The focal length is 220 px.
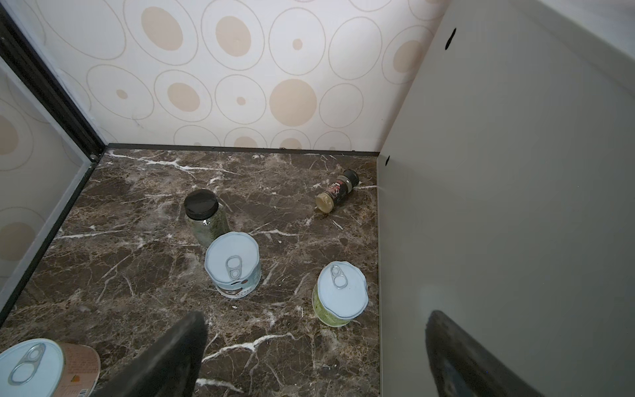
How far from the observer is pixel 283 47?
41.1cm

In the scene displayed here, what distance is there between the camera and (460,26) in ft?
0.929

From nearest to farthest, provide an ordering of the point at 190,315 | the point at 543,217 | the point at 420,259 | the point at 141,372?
the point at 141,372 < the point at 190,315 < the point at 543,217 < the point at 420,259

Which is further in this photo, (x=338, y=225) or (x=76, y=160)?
(x=76, y=160)

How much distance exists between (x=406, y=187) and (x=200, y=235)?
1.076ft

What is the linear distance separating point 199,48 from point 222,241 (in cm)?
32.2

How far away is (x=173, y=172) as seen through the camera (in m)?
0.462

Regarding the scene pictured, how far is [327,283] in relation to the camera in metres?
0.317

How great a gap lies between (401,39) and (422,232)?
1.166 ft

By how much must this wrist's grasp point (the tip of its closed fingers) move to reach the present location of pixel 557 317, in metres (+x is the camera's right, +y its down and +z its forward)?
(0.132, 0.009, 0.026)

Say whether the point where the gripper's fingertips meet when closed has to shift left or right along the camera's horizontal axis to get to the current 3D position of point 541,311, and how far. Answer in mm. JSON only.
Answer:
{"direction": "right", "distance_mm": 132}

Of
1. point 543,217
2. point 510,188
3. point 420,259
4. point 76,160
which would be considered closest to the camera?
point 543,217

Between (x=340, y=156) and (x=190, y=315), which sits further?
(x=340, y=156)

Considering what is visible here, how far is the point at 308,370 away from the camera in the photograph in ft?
1.005

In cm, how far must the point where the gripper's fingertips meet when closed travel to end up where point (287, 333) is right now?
27.2

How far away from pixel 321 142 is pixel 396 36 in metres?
0.259

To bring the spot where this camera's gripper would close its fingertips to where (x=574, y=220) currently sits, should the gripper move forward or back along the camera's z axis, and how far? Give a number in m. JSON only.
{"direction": "forward", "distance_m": 0.027}

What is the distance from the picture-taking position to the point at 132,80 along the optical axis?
420 millimetres

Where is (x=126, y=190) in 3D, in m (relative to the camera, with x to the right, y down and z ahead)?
(-0.359, -0.014, 0.424)

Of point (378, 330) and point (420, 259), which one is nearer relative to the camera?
point (420, 259)

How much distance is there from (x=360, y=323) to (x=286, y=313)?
11.7cm

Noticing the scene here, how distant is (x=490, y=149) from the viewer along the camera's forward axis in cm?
19.3

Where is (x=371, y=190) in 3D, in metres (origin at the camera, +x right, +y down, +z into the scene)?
(0.132, -0.019, 0.513)

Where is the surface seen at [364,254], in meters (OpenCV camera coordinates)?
(0.093, 0.097, 0.418)

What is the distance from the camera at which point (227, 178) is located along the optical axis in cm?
47.2

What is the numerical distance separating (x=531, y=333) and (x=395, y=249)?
0.218 metres

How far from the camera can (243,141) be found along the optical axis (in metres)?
0.550
